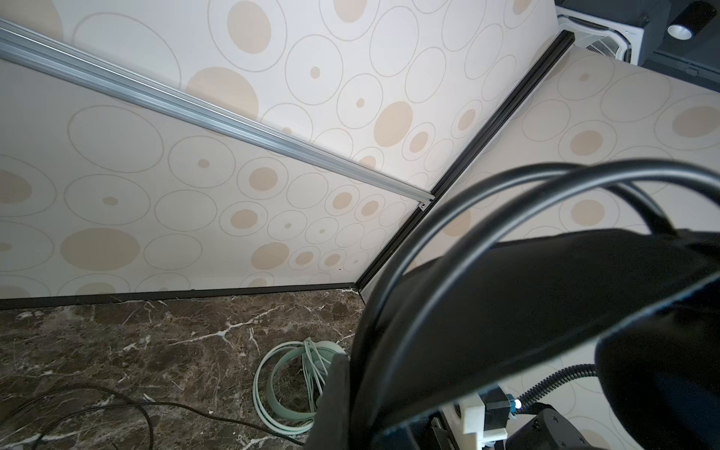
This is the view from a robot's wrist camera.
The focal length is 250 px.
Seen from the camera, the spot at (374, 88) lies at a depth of 502 millimetres.
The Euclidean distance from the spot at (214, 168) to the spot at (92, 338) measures 357 millimetres.
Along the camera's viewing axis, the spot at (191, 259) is 583 millimetres out.
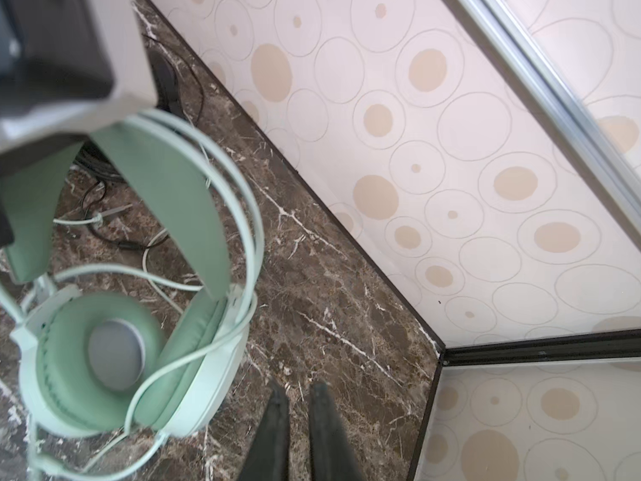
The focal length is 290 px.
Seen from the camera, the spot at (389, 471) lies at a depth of 531 millimetres.
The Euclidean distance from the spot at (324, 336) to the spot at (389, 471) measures 247 millimetres.
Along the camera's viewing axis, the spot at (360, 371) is 571 millimetres out.
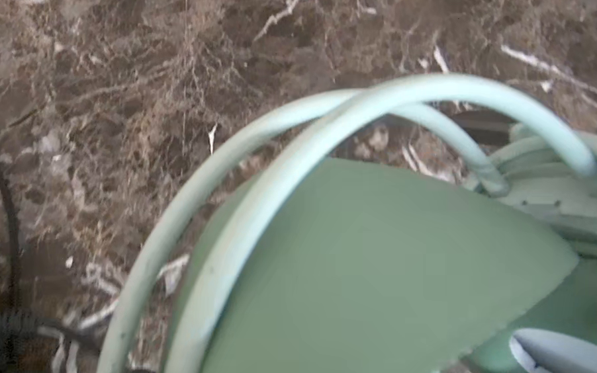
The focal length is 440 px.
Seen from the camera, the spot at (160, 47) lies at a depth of 246 millimetres.
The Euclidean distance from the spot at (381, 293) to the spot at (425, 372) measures 12 millimetres.
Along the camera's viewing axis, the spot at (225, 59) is 264 millimetres out.
